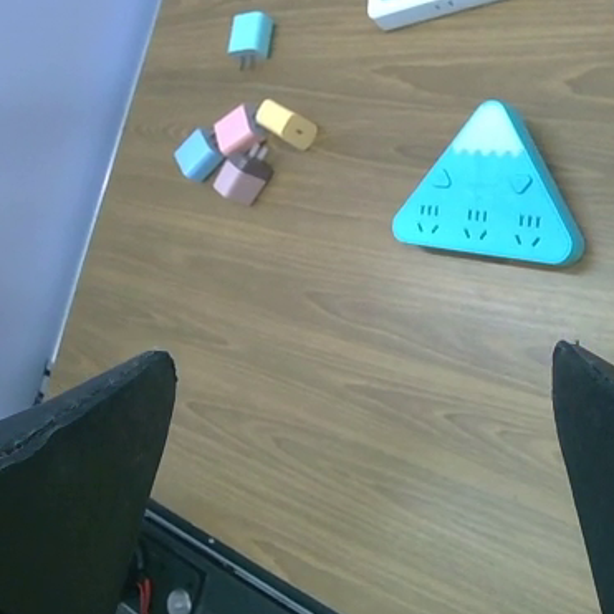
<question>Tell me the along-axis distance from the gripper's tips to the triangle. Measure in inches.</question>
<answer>10.9 inches in the pointing direction.</answer>
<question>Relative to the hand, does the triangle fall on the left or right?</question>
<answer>Confirmed: right.</answer>
